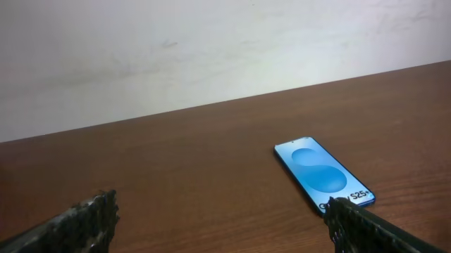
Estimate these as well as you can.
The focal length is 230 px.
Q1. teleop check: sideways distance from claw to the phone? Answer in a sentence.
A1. I'd say 14.1 centimeters to the right.

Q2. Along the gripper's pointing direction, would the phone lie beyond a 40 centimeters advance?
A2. no

